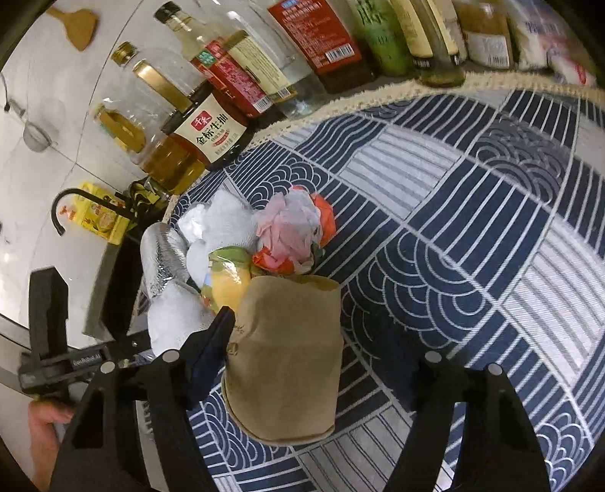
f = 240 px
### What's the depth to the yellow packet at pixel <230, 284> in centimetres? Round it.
15cm

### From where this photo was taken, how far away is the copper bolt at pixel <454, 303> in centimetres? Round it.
Copper bolt not found

